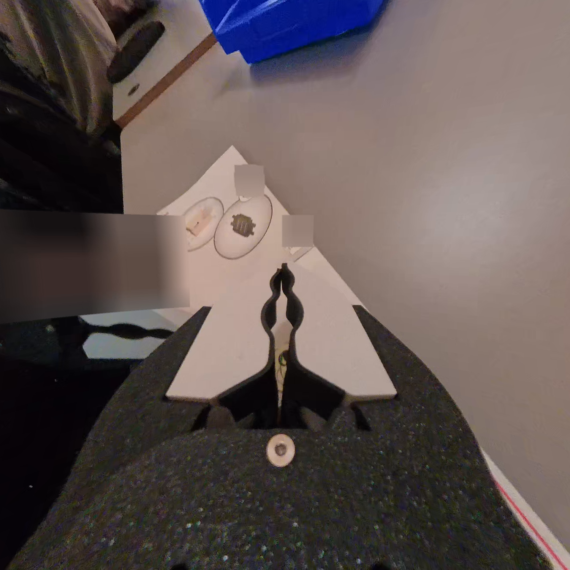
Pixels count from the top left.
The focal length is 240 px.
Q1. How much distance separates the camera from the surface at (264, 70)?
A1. Close to 32.5 centimetres.

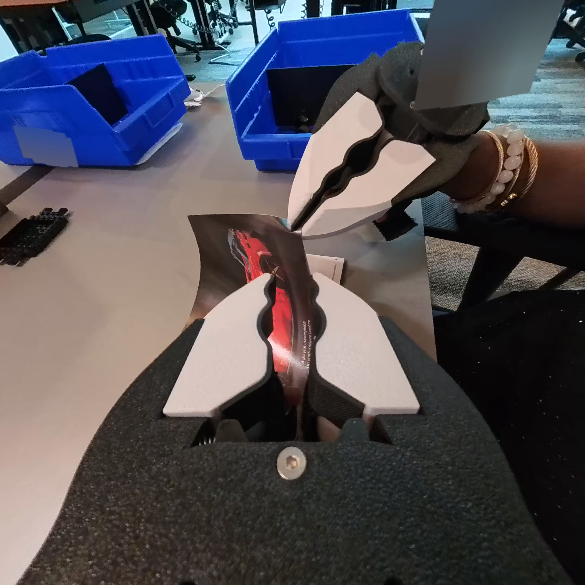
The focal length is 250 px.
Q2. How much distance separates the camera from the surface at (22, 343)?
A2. Close to 22.3 centimetres.

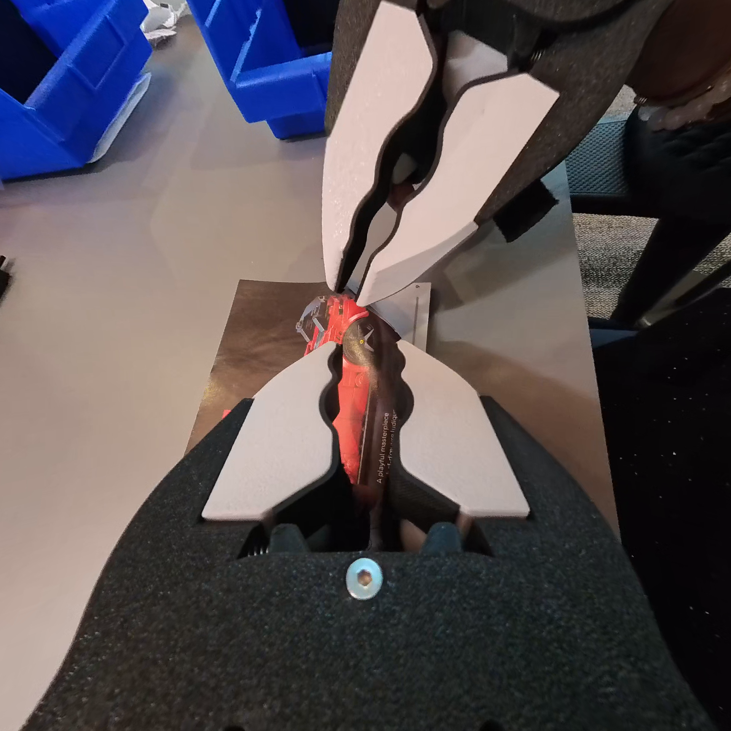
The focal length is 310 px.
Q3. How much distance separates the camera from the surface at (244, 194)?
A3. Close to 24.8 centimetres.

